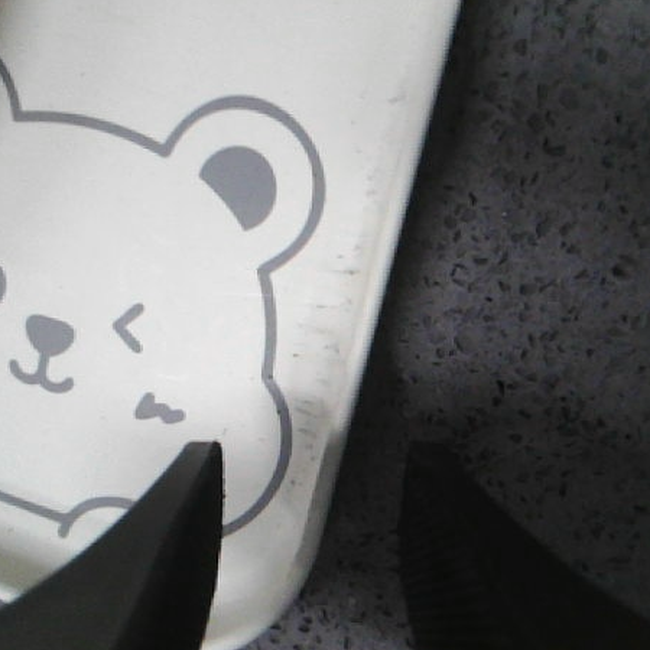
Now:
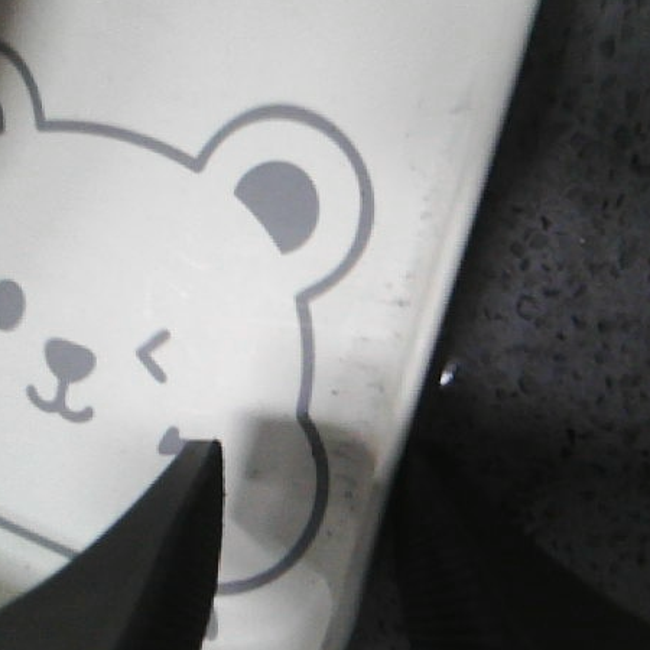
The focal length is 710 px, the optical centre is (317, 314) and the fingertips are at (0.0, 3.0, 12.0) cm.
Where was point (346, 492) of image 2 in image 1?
[307, 445]
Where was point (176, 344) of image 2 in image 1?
[150, 316]
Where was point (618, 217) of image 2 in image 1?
[534, 192]
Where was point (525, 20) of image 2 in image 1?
[449, 23]
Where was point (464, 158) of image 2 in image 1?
[401, 142]
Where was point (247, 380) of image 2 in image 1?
[216, 347]
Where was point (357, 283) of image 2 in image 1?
[312, 255]
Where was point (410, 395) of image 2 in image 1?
[362, 355]
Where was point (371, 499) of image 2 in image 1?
[329, 449]
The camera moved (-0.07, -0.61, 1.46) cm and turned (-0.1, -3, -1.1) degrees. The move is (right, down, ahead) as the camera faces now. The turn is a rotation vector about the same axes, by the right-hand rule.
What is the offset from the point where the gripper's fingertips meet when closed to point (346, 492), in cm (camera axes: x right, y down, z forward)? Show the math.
Same point in image 1: (307, 445)
Lens distortion: small
With the camera's turn undone = (307, 445) rotated by (0.1, 3, 1.1) degrees = (342, 444)
Parallax in y = 444 - 492 = -48 px
Pixels from centre = 444 - 314 = 130 px
Depth = (focal length * move down - pixels from centre * move ahead) / parallax = (710 * (-0.61) - 130 * 1.46) / (-48) = (-433.1 - 189.8) / (-48) = -622.9 / (-48) = 13.0 cm
Right of the camera = (x - centre x) * depth / focal length = (346 - 317) * 13.0 / 710 = 0.5 cm
Down from the camera = (y - centre y) * depth / focal length = (492 - 314) * 13.0 / 710 = 3.3 cm
From the fingertips = (right, down, depth) - fingertips = (0.5, 3.3, 13.0) - (0.0, 3.0, 12.0) = (0.5, 0.3, 1.0) cm
Between the fingers? maybe
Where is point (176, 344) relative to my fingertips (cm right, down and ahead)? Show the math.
Same point in image 1: (150, 316)
Lens distortion: small
With the camera's turn undone = (150, 316) rotated by (0.1, 3, 1.1) degrees = (189, 312)
Parallax in y = 312 - 344 = -32 px
Pixels from centre = 312 - 314 = -2 px
Depth = (focal length * move down - pixels from centre * move ahead) / parallax = (710 * (-0.61) - (-2) * 1.46) / (-32) = (-433.1 - (-2.92)) / (-32) = -430.18 / (-32) = 13.4 cm
Right of the camera = (x - centre x) * depth / focal length = (176 - 317) * 13.4 / 710 = -2.7 cm
Down from the camera = (y - centre y) * depth / focal length = (344 - 314) * 13.4 / 710 = 0.6 cm
From the fingertips = (right, down, depth) - fingertips = (-2.7, 0.6, 13.4) - (0.0, 3.0, 12.0) = (-2.7, -2.4, 1.4) cm
Between the fingers? no
